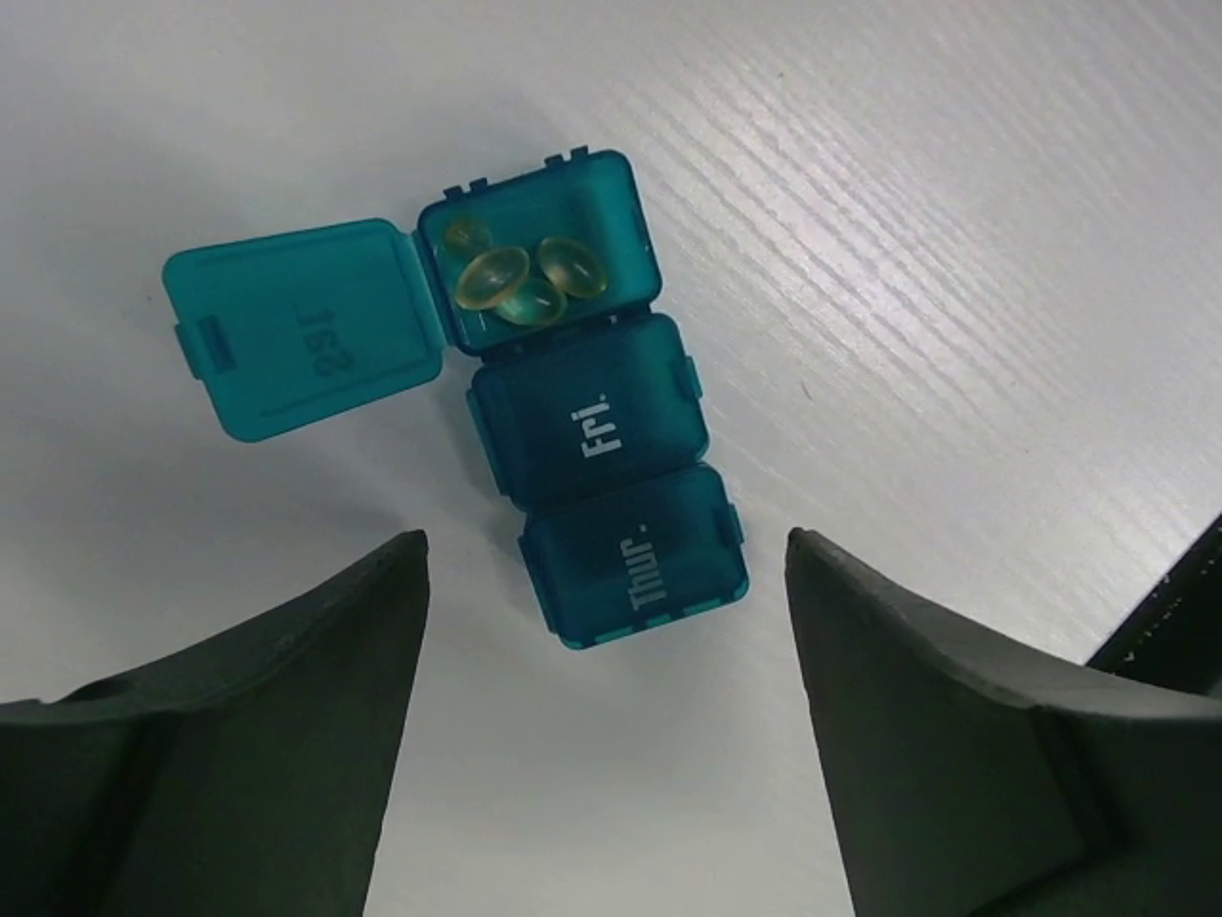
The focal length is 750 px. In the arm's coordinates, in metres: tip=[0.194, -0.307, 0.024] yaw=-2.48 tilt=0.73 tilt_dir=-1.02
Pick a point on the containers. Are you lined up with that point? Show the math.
Containers: at (583, 425)
Where the gripper would land if lowered straight down: (608, 552)
Gap right in the picture ~ -0.006 m
Gap up in the picture ~ 0.027 m
Picture right, in the arm's axes = (cos(yaw), sin(yaw)) = (cos(-2.48), sin(-2.48)) = (-0.789, -0.614)
Picture up, in the arm's axes = (-sin(yaw), cos(yaw)) = (0.614, -0.789)
Move = gap right * picture right + gap up * picture up = -0.006 * (-0.789, -0.614) + 0.027 * (0.614, -0.789) = (0.021, -0.018) m
Goal = tip + move = (0.194, -0.307) + (0.021, -0.018) = (0.215, -0.325) m
Distance to move = sqrt(0.021**2 + (-0.018)**2) = 0.028 m
Lined up (within 0.02 m)? 0.028 >= 0.02, so no
